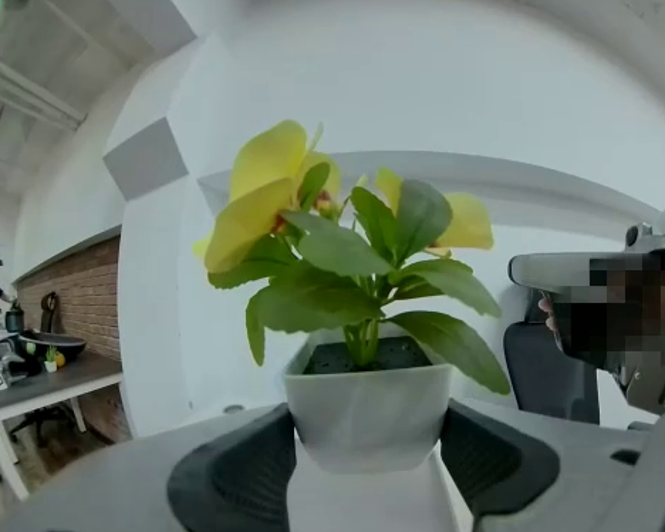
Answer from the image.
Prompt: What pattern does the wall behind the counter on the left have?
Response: It has a reddish-brown brick pattern.

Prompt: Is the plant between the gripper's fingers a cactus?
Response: No, it is a leafy plant with yellow flowers.

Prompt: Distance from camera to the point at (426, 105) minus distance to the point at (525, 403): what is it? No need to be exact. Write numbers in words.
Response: Twenty-two centimetres.

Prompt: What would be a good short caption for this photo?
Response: Gripper around a potted plant

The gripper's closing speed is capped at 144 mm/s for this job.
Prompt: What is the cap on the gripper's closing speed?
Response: 144 mm/s

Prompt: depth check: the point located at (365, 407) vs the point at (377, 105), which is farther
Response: The point at (377, 105).

